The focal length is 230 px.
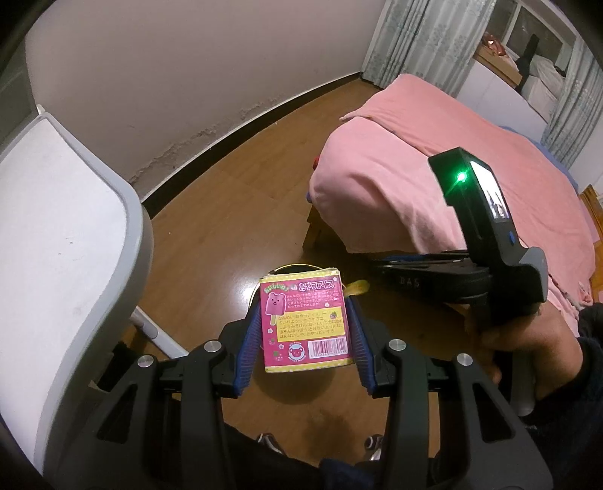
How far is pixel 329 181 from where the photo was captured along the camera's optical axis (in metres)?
0.45

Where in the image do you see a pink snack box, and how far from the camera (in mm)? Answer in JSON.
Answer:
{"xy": [306, 320], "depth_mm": 106}

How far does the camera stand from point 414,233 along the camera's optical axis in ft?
1.42

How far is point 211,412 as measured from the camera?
4.7 centimetres

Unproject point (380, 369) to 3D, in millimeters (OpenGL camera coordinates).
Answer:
(26, -42, -67)

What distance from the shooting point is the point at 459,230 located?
0.43 metres

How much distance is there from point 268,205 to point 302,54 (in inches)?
39.12

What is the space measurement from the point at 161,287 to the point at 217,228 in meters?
0.30

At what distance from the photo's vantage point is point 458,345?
2.398ft

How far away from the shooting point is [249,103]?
96.0 cm

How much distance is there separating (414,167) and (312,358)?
1.973 feet

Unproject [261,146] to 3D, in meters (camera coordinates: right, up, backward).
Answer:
(-0.211, 0.506, -1.112)

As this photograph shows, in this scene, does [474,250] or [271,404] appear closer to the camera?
[474,250]

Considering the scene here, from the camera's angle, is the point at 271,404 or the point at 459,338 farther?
the point at 459,338

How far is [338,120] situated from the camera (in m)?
1.43

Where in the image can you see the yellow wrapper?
(355, 288)

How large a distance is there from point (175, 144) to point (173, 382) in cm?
89.0

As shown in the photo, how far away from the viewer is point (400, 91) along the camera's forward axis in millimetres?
961

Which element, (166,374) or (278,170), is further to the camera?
(278,170)
